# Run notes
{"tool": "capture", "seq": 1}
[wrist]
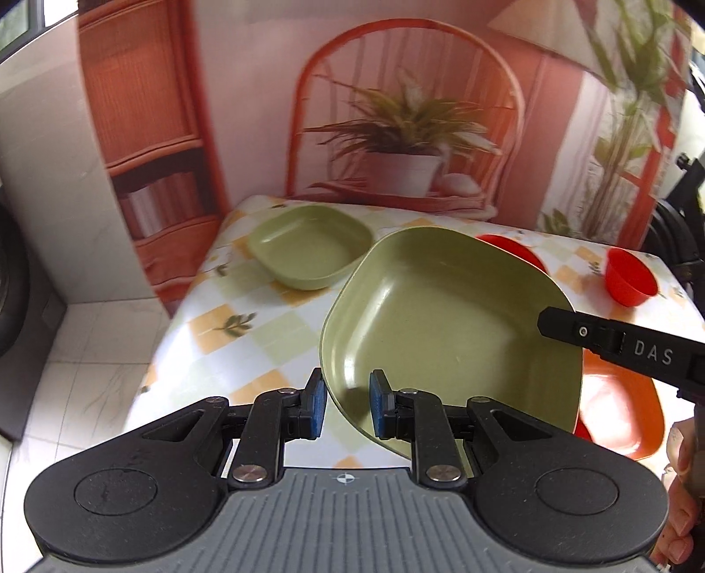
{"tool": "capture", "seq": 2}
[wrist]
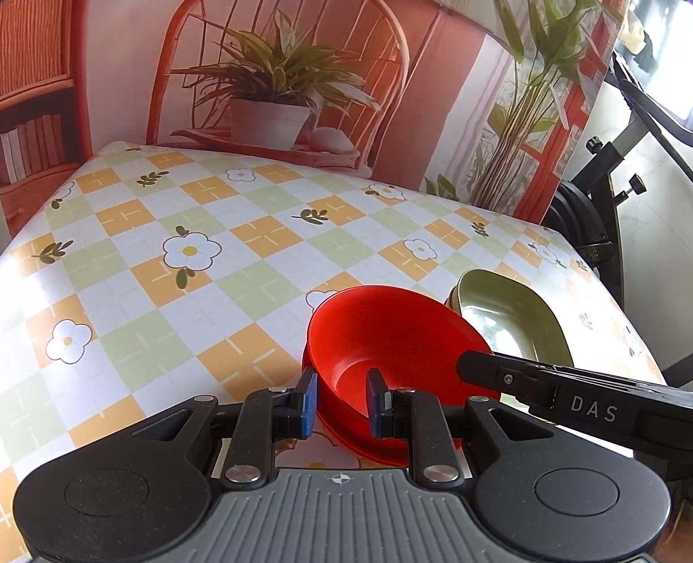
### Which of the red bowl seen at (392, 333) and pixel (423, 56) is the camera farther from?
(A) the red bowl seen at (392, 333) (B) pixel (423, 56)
B

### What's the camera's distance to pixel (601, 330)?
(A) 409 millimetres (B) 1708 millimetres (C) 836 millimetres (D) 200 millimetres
A

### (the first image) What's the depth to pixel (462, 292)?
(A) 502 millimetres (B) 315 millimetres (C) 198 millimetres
C

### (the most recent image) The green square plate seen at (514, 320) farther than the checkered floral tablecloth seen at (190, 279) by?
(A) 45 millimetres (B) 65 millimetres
A

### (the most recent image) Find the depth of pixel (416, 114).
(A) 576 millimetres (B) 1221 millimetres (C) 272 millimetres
A

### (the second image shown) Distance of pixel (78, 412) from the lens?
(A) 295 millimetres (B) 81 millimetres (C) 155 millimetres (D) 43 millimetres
C

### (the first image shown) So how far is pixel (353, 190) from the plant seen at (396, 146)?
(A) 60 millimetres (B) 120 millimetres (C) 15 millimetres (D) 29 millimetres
B

